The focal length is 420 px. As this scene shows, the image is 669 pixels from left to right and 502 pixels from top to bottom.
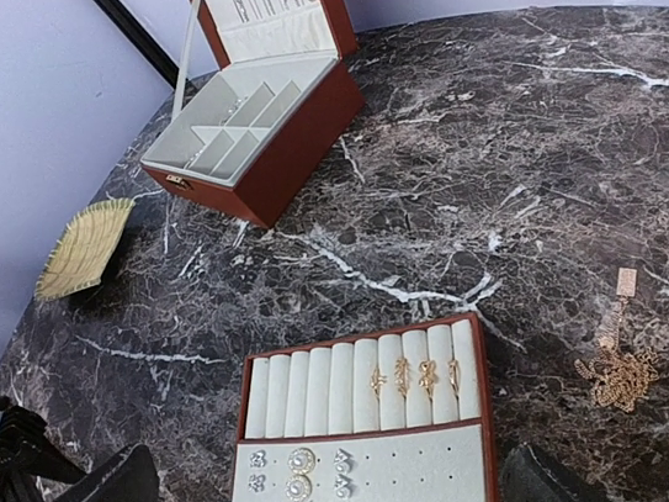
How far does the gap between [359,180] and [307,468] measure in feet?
0.77

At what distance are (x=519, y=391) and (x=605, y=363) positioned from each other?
50 millimetres

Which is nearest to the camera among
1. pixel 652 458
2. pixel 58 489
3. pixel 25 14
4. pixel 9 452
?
pixel 652 458

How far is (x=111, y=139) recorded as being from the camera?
0.76 meters

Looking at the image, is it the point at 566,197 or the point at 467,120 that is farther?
the point at 467,120

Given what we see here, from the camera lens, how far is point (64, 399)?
40.1 centimetres

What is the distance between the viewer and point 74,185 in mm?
711

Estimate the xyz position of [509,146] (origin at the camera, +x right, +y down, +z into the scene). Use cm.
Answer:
(13.5, -8.1, 30.2)

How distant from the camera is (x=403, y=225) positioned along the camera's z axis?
0.31 m

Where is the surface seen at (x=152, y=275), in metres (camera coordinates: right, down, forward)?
(-0.202, 0.027, 0.438)

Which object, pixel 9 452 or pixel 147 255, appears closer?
pixel 9 452

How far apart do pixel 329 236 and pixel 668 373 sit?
0.26 m

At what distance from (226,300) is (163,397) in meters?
0.10

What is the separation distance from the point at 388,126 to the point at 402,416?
269 mm

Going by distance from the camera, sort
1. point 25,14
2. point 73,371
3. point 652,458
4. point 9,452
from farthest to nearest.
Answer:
point 25,14 > point 73,371 > point 9,452 > point 652,458

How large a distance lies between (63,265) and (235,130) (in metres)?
0.36

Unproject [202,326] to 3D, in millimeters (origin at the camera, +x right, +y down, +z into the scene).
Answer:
(-115, 65, 352)

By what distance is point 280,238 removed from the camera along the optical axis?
1.204 ft

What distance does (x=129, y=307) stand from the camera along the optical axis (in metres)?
0.43

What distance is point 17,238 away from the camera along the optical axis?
0.63 meters

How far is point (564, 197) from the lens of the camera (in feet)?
0.83

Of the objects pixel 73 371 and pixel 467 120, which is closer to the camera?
pixel 467 120

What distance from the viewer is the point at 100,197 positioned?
67.2 cm
